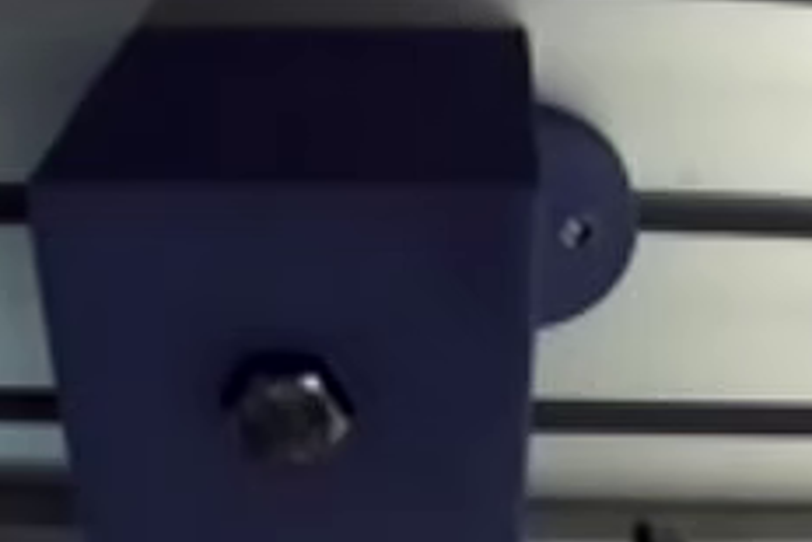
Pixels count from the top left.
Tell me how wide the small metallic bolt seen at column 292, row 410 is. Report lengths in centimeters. 1.9 cm.
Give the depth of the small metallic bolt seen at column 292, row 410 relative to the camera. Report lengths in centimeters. 20.0 cm.
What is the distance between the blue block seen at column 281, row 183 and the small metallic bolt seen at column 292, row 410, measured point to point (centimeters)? 3.6 cm.
